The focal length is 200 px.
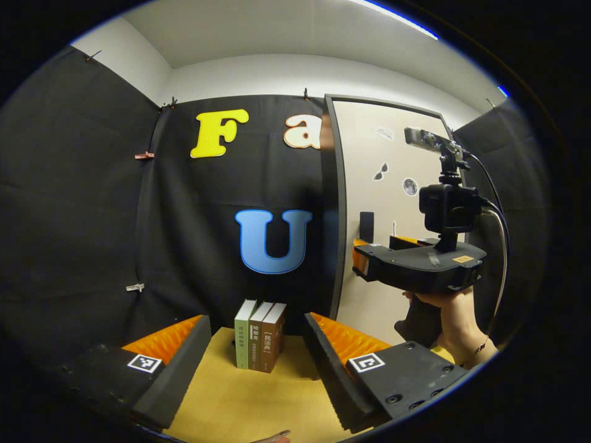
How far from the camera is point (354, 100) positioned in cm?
48.1

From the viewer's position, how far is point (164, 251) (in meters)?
0.889

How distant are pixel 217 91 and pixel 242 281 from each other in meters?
1.431

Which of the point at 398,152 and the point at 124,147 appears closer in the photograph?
the point at 398,152

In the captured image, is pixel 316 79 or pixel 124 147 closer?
pixel 124 147

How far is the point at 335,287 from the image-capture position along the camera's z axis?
0.447 m

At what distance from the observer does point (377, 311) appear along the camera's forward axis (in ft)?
1.444

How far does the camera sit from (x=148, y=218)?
0.869m

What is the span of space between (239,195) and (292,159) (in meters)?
0.340

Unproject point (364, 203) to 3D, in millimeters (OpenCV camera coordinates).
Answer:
(167, -49, 455)

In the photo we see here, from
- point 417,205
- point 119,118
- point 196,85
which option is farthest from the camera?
point 196,85

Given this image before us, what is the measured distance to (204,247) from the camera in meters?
0.898

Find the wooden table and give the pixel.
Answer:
[244,406]

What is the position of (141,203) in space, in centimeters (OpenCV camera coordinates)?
(-86.2, -12.1, 86.2)

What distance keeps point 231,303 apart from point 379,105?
44.92 inches

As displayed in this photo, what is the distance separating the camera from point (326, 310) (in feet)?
1.638

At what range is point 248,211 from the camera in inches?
35.83

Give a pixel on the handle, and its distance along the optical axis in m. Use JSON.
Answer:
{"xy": [366, 226], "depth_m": 0.418}

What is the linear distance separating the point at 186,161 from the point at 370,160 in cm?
94.9
